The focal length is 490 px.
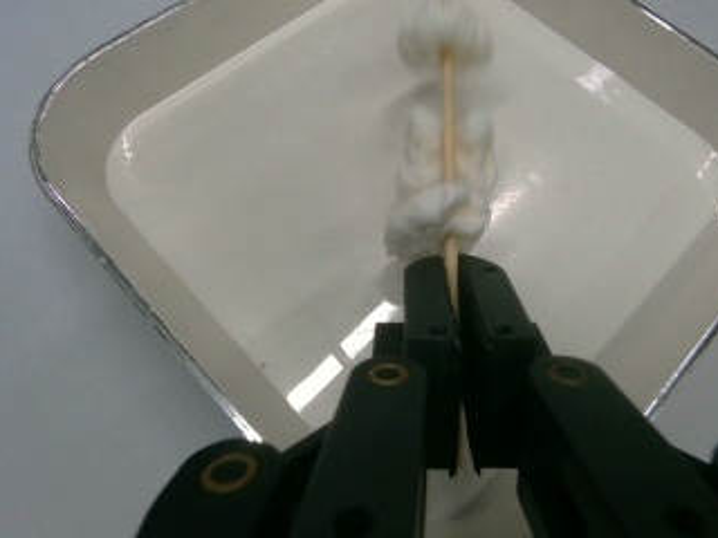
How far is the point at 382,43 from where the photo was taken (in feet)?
0.488

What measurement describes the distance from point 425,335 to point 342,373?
4.0 cm

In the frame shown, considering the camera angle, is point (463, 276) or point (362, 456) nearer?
point (362, 456)

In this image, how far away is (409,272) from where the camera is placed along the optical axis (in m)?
0.096

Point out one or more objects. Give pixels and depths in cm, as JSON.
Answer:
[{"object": "tray", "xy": [104, 99], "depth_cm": 13.0}]

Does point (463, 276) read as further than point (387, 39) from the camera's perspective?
No

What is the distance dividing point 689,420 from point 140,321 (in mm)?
131

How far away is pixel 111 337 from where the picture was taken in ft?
0.386

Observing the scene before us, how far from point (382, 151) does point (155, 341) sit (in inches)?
2.94

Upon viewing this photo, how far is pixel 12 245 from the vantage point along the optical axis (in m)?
0.128

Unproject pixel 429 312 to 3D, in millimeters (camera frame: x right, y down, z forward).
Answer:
(12, 7, 82)

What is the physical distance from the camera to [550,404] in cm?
6.0

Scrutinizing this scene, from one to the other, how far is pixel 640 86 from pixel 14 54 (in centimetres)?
18.7

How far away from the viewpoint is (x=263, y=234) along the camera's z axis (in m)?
0.125

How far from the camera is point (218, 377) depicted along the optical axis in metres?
0.105

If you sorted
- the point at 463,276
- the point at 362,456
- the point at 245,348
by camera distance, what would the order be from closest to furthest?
1. the point at 362,456
2. the point at 463,276
3. the point at 245,348

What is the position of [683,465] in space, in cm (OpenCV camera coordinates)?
(3.5, 2.1, 4.9)

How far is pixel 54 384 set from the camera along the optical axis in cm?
11.4
